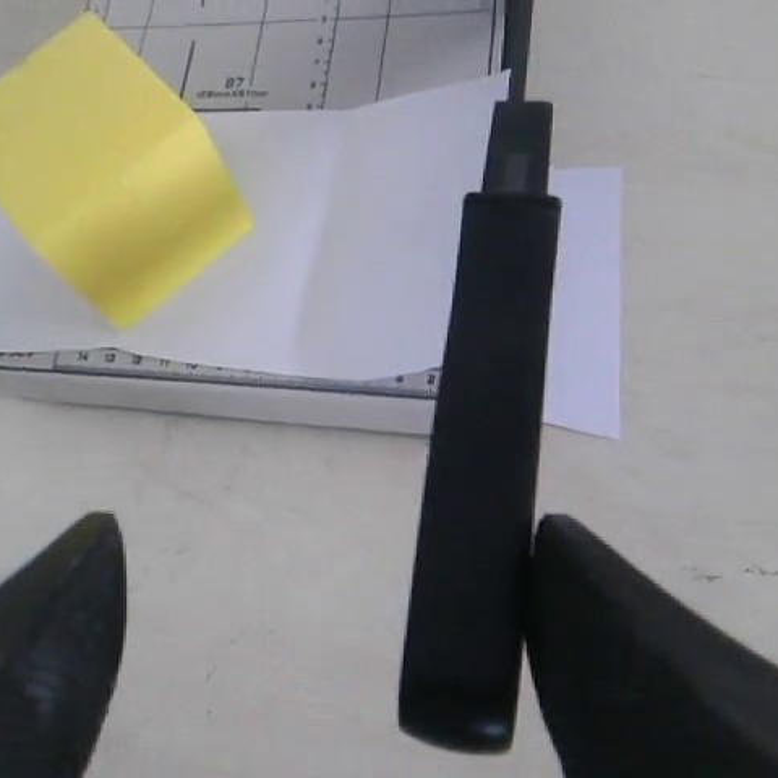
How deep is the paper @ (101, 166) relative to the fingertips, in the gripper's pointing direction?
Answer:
13.1 cm
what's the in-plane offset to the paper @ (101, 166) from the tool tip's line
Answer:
left: 6.2 cm, up: 4.5 cm
